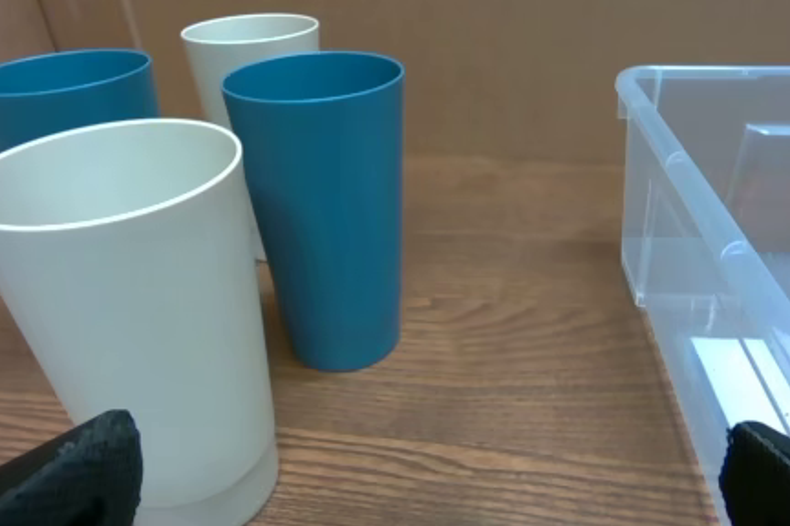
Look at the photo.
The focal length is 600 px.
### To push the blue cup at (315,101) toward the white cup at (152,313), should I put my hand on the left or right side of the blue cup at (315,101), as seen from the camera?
Right.

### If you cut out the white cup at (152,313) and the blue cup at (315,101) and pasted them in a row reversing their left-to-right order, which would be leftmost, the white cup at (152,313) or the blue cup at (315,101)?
The blue cup.

